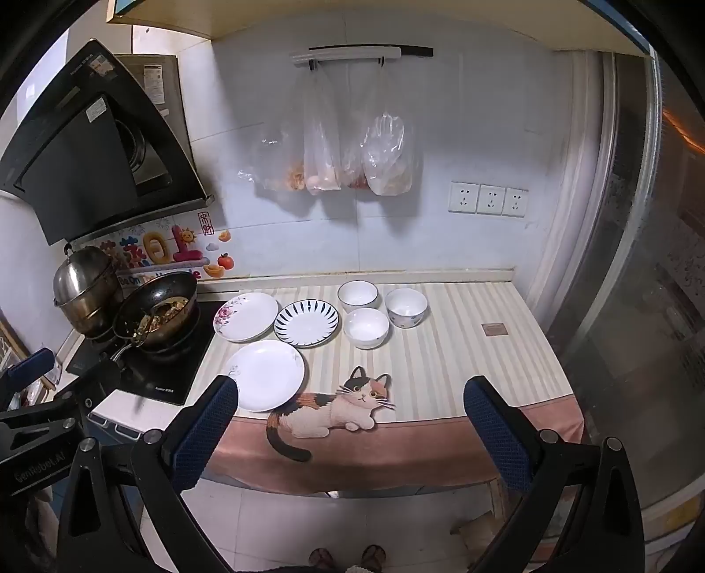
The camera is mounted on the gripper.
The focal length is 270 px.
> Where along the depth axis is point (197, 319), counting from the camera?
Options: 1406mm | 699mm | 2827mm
699mm
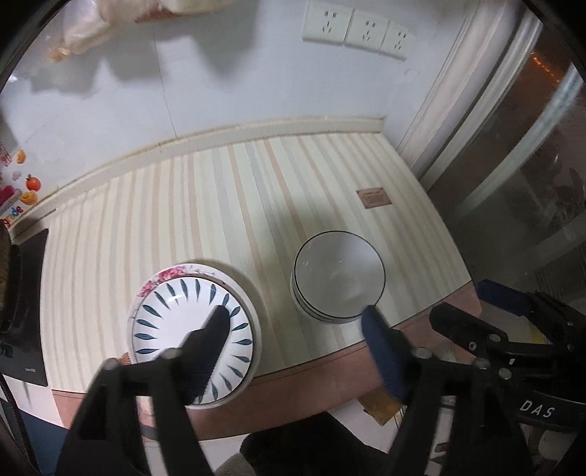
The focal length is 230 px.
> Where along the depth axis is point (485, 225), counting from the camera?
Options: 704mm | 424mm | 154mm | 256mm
424mm
